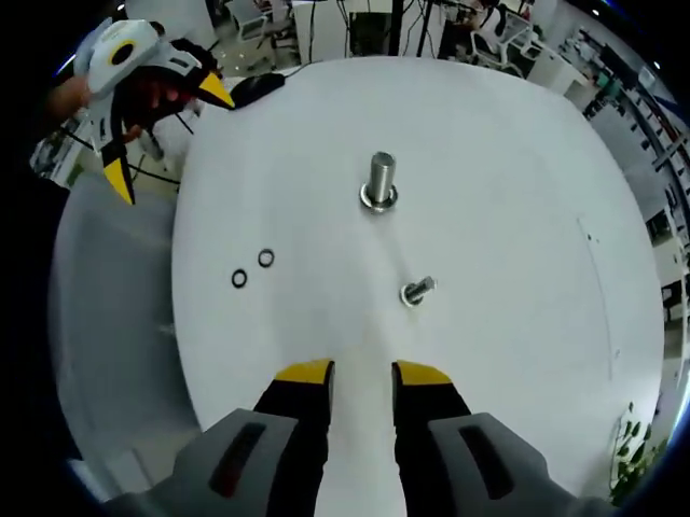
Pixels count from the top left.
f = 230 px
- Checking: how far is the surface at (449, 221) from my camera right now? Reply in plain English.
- Seen from the camera, the surface at (449, 221) lies at a depth of 22.1 centimeters.
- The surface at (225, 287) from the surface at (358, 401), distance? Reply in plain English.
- In the real scene, the surface at (225, 287) and the surface at (358, 401) are separated by 16.7 centimeters, point to point.
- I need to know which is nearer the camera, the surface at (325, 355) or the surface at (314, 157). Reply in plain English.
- Looking at the surface at (325, 355) and the surface at (314, 157), what sits nearer the lens is the surface at (325, 355).
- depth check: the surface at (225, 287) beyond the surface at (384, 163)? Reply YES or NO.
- YES
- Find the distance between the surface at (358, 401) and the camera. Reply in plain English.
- In this image, the depth of the surface at (358, 401) is roughly 17.4 centimeters.
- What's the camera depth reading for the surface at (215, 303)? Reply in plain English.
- The surface at (215, 303) appears at a camera distance of 20.0 centimeters.
